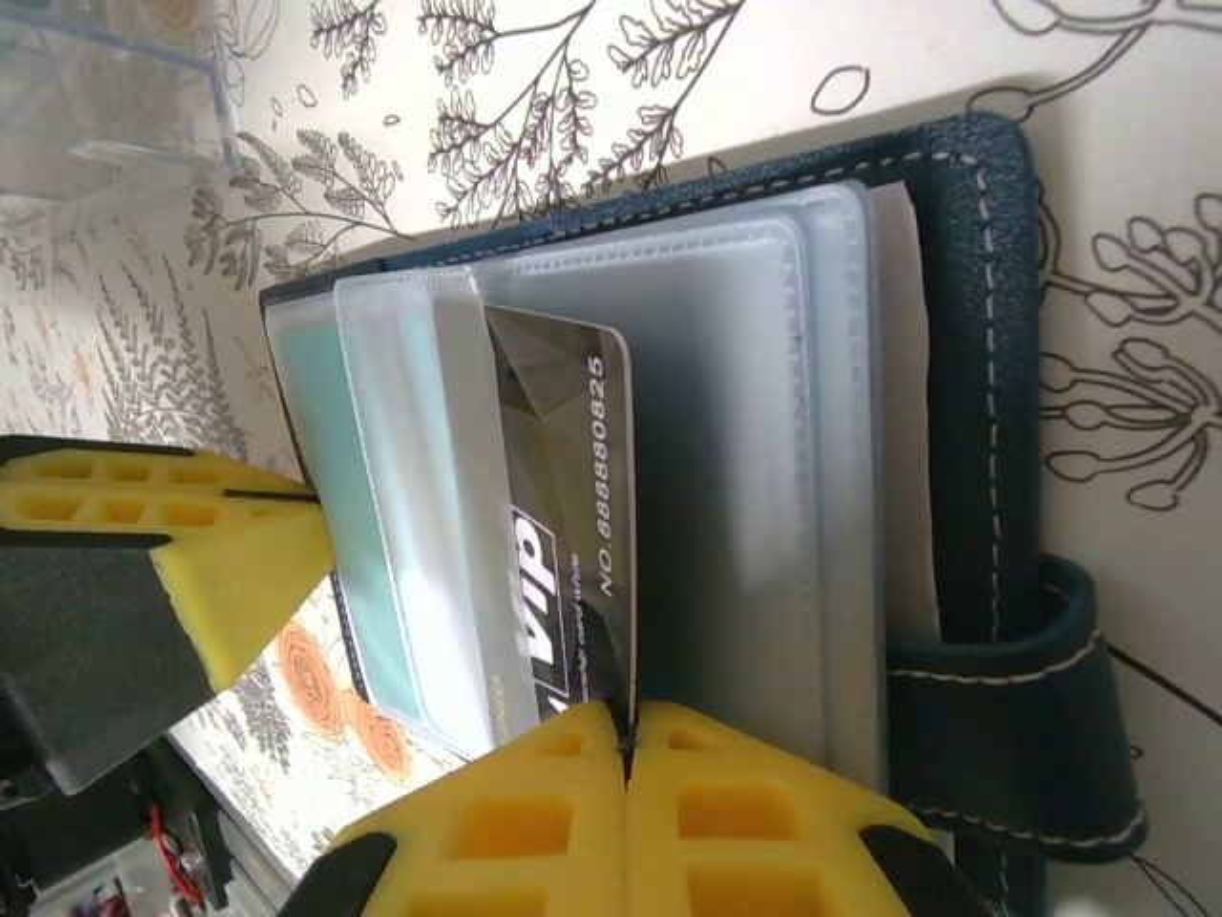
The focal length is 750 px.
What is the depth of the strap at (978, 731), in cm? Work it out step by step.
Real size ≈ 2.2 cm
Opposite edges: (892, 751), (1117, 699)
Size in pixels = √((1117 - 892)² + (751 - 699)²) = 231 px
Distance from the camera = focal length × real size / size in pixels = 750 × 2.2 / 231 = 7.1 cm
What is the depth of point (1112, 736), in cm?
6.7
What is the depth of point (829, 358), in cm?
7.3
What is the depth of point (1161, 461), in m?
0.07
